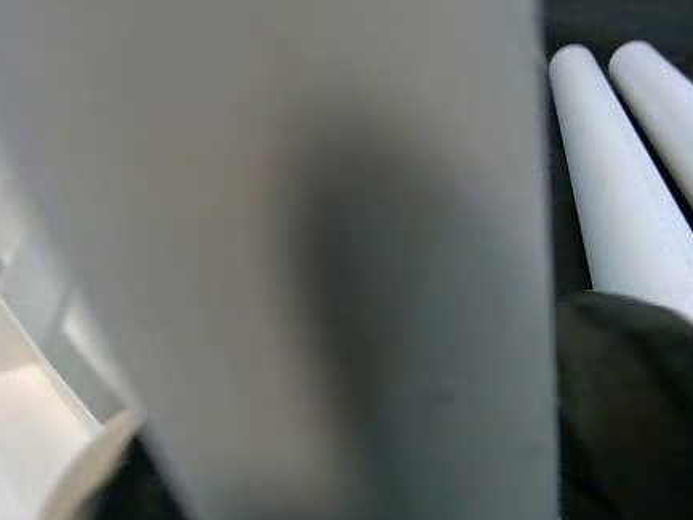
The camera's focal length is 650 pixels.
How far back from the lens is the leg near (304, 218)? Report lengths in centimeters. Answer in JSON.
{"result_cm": 5.0}
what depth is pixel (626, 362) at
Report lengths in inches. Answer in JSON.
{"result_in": 2.8}
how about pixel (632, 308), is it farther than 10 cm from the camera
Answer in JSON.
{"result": false}
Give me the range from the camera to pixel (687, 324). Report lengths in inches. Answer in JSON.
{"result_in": 2.8}
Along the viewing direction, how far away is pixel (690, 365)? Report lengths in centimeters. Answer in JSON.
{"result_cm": 6.6}
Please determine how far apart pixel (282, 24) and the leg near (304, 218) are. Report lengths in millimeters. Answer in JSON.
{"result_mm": 14}
